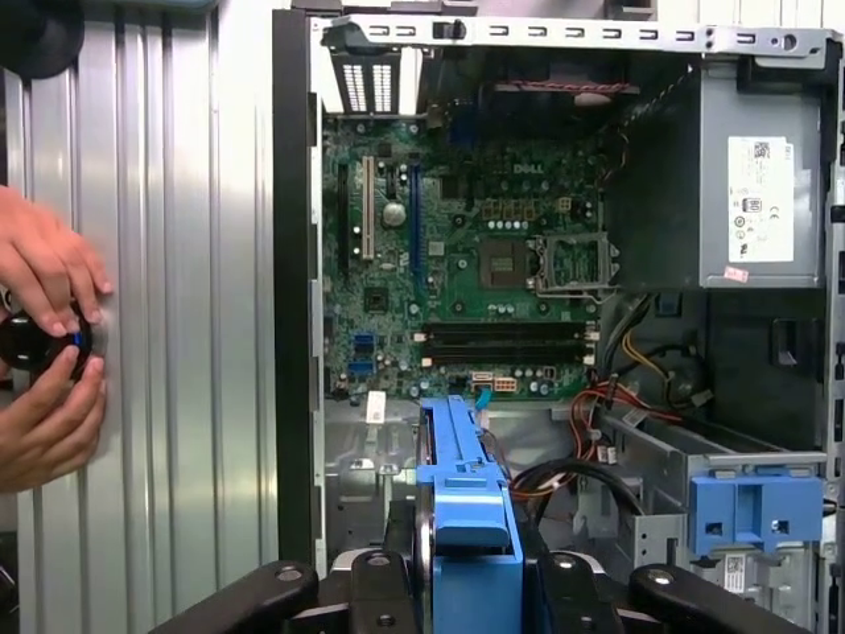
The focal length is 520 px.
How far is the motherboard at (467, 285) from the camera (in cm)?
45.3
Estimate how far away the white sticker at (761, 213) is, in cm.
32.3
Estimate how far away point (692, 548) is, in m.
0.323
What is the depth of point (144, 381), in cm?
46.1
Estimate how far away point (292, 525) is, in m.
0.301
